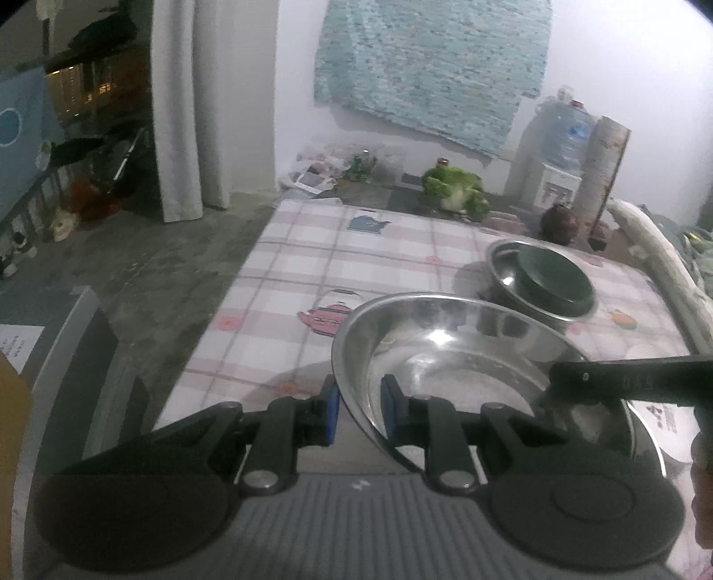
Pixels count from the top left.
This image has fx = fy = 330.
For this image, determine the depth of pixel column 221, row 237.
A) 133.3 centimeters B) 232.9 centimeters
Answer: A)
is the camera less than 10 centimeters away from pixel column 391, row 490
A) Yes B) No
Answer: A)
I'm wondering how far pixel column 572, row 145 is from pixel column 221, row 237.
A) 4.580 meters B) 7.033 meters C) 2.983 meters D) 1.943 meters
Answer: D)
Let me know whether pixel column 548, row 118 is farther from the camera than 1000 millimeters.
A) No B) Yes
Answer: B)
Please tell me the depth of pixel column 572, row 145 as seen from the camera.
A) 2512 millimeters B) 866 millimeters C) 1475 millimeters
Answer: C)
